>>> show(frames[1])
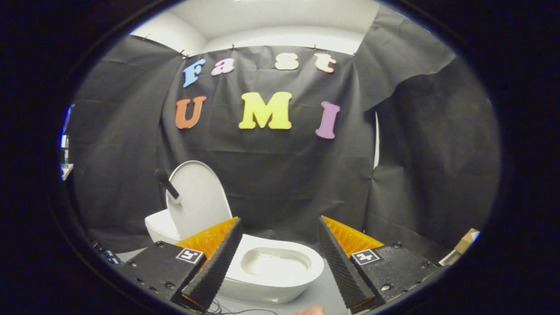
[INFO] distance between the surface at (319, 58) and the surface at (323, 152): 103 centimetres
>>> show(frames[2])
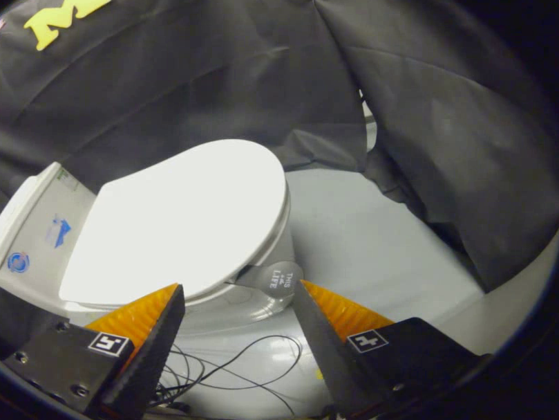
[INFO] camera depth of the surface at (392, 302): 51 centimetres
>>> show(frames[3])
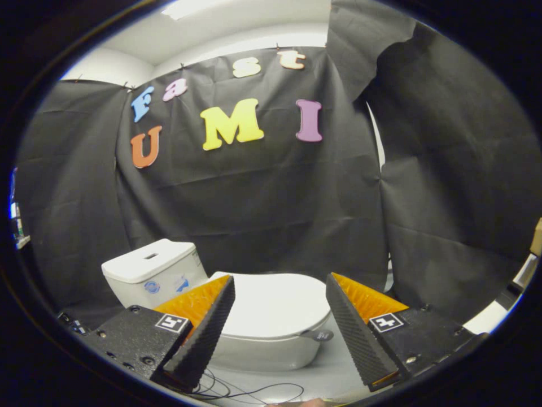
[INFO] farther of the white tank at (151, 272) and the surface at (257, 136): the surface at (257, 136)
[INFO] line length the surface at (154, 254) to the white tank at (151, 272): 19 centimetres
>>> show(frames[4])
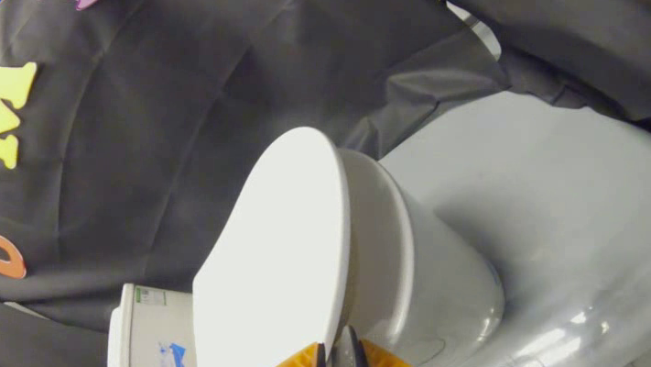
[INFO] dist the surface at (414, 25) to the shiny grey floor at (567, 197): 63 centimetres
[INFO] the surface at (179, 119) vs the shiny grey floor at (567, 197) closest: the shiny grey floor at (567, 197)
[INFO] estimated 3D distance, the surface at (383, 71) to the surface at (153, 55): 68 centimetres
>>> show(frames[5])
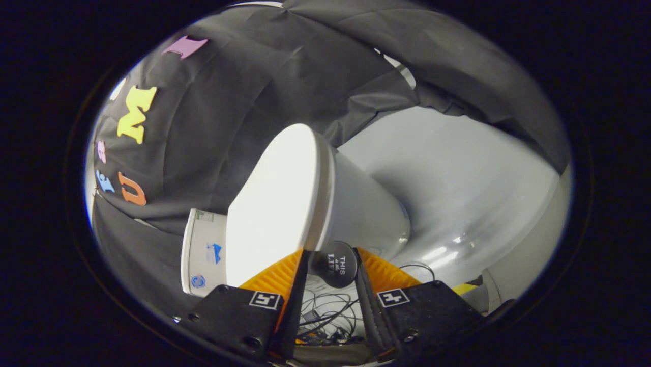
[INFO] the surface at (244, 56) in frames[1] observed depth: 113 centimetres
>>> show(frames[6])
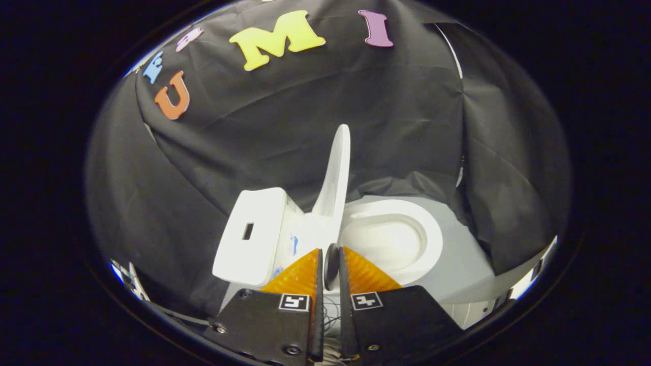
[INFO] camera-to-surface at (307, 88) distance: 65 centimetres
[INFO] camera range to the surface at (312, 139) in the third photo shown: 98 centimetres
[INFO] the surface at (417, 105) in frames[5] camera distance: 63 centimetres
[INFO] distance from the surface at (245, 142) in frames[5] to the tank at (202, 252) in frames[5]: 71 centimetres
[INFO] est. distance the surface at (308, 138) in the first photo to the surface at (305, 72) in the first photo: 69 centimetres
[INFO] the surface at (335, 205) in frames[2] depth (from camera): 82 centimetres
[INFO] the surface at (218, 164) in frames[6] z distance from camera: 98 centimetres
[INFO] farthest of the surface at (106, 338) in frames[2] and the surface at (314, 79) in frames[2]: the surface at (314, 79) in frames[2]
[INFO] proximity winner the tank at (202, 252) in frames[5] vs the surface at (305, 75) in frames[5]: the tank at (202, 252) in frames[5]
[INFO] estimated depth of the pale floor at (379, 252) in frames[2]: 64 centimetres
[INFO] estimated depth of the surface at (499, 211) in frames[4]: 57 centimetres
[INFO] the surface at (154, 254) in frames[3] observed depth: 57 centimetres
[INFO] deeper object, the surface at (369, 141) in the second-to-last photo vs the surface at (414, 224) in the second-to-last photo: the surface at (369, 141) in the second-to-last photo
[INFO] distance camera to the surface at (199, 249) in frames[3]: 123 centimetres
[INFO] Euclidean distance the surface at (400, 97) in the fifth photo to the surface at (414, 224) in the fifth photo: 67 centimetres
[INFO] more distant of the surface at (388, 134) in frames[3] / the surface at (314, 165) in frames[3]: the surface at (314, 165) in frames[3]
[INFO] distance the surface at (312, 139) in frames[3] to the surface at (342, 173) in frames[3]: 29 centimetres
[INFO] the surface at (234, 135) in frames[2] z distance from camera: 95 centimetres
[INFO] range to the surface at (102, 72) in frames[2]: 48 centimetres
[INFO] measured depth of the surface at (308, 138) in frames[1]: 107 centimetres
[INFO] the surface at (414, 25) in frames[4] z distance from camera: 68 centimetres
